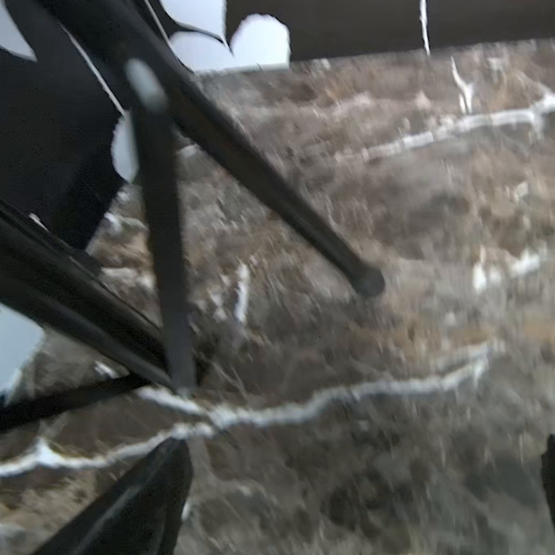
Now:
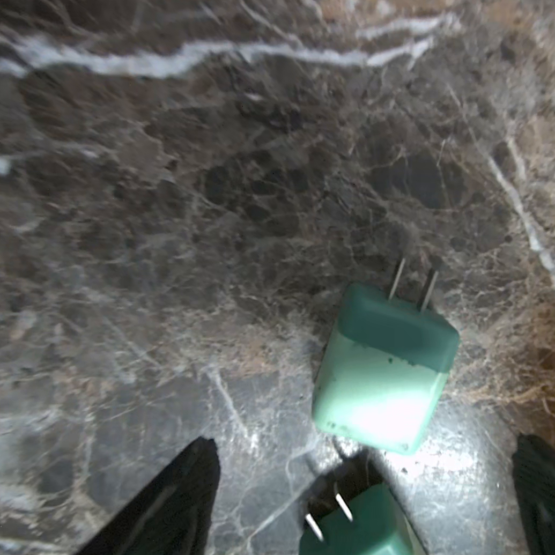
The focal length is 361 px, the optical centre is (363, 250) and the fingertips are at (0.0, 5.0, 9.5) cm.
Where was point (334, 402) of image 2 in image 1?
out of view
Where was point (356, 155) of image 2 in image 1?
[449, 462]
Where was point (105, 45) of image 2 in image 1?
[263, 402]
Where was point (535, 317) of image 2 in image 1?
out of view
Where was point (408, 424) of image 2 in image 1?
out of view
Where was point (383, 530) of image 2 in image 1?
out of view
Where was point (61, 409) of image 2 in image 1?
out of view
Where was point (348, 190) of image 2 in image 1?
[449, 497]
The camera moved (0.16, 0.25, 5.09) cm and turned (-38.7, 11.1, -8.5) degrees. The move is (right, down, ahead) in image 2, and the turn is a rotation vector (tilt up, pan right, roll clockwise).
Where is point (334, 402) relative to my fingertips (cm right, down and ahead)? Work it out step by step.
Same point in image 1: out of view, so can't triangulate
Depth ≈ 11.9 cm
Right of the camera ≈ -0.9 cm
Down from the camera ≈ 4.7 cm
From the fingertips = (right, down, depth) − fingertips = (-0.9, 4.7, 11.9) − (0.0, 5.0, 9.5) = (-0.9, -0.3, 2.4) cm
Would closing now pinch that exact spot? no
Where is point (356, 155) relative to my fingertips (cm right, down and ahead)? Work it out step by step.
Same point in image 1: (449, 462)
Lens distortion: small, but non-square pixels can throw off triangulation
Depth ≈ 13.9 cm
Right of the camera ≈ -0.2 cm
Down from the camera ≈ -3.4 cm
From the fingertips = (right, down, depth) − fingertips = (-0.2, -3.4, 13.9) − (0.0, 5.0, 9.5) = (-0.2, -8.4, 4.4) cm
Would closing now pinch that exact spot? no
